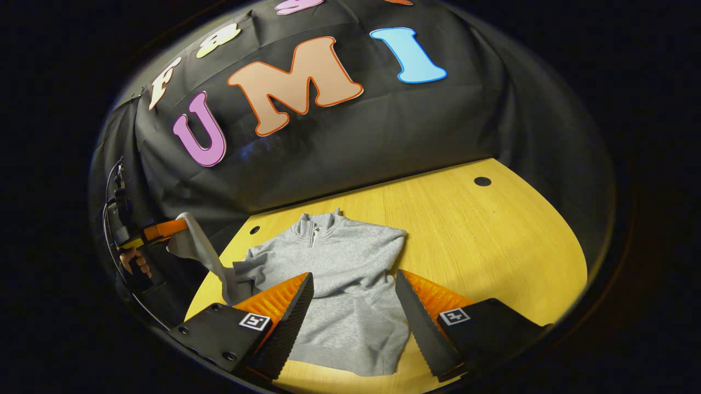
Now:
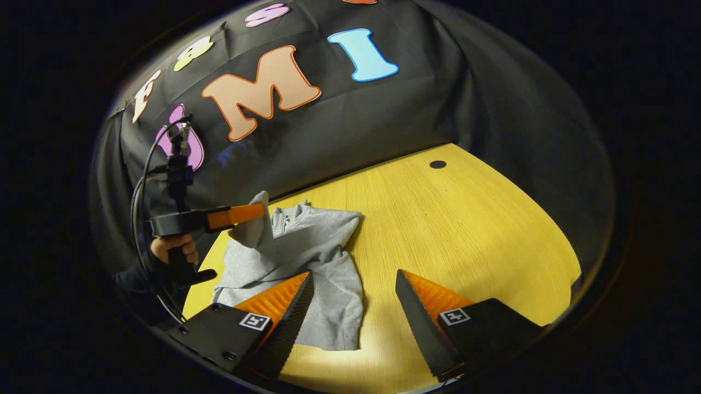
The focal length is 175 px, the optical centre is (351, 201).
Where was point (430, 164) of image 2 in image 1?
[475, 180]
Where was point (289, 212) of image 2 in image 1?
[318, 219]
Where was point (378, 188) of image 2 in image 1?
[421, 202]
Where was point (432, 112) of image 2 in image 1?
[477, 123]
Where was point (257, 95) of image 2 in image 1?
[291, 87]
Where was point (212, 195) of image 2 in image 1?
[231, 193]
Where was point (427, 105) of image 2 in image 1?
[472, 116]
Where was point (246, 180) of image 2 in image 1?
[271, 180]
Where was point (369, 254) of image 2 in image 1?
hidden
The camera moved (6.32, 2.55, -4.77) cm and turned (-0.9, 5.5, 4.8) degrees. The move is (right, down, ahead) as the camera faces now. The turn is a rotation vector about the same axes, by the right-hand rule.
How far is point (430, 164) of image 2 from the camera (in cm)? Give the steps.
Match in image 1: (475, 180)
Lens distortion: too large to triangulate
Depth by eye ≈ 49.8 cm
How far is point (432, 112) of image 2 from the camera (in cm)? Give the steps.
Match in image 1: (477, 123)
Lens distortion: too large to triangulate
Depth by eye ≈ 49.6 cm
